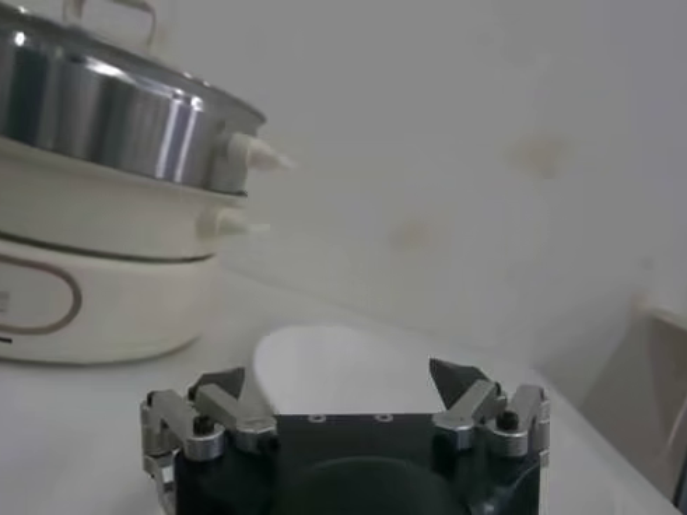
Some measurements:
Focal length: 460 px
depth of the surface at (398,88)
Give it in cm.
Around 72.6 centimetres.
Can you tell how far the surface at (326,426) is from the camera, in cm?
Around 15.7 centimetres.
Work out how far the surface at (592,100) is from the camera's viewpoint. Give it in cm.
Around 73.3 centimetres.
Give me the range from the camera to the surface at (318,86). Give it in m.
Around 0.725 metres.
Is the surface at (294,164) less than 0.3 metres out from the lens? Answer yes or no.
No.
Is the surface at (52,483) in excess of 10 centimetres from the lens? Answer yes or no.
Yes.
